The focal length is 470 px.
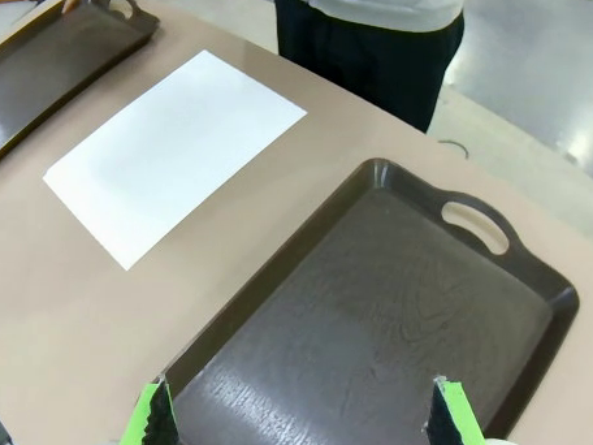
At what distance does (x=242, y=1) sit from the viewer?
2.283 m

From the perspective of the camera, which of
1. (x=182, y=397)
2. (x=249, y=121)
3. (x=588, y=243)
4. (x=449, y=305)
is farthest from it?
(x=249, y=121)

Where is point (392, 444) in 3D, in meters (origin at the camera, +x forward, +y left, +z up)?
(0.392, -0.088, -0.202)

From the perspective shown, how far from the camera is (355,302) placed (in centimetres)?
46.6

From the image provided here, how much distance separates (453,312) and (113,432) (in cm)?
36.5

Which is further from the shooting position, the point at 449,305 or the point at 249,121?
the point at 249,121

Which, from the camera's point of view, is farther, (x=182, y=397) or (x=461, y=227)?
(x=461, y=227)

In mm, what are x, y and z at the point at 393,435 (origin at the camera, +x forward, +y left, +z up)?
(397, -90, -195)

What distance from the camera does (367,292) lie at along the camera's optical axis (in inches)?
18.55

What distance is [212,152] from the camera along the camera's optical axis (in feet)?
1.902

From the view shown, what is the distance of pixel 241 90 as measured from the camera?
0.635 meters

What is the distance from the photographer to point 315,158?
1.864 feet

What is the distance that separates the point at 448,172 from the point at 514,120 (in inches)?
58.31

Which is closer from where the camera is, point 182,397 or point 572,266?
point 182,397

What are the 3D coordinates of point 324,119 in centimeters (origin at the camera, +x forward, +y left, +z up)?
(59.9, -3.6, 13.4)

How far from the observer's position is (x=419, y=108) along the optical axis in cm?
86.4

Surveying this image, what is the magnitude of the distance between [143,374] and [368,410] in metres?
0.226

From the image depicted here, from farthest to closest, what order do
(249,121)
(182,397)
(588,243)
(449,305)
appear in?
(249,121)
(588,243)
(449,305)
(182,397)

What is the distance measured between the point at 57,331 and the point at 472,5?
2.478 metres

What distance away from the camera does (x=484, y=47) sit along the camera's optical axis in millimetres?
2031

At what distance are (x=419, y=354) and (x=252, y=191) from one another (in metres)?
0.261

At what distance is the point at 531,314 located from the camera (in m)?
0.448

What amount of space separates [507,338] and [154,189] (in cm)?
43.7
